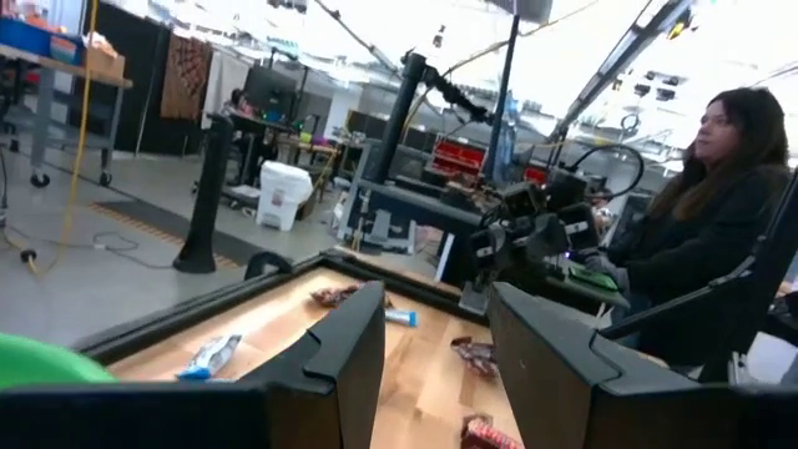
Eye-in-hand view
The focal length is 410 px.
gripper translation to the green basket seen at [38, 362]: 0.167 m left / 0.058 m down / 0.045 m forward.
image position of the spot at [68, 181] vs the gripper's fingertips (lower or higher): Higher.
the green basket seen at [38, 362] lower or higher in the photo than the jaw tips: Lower.
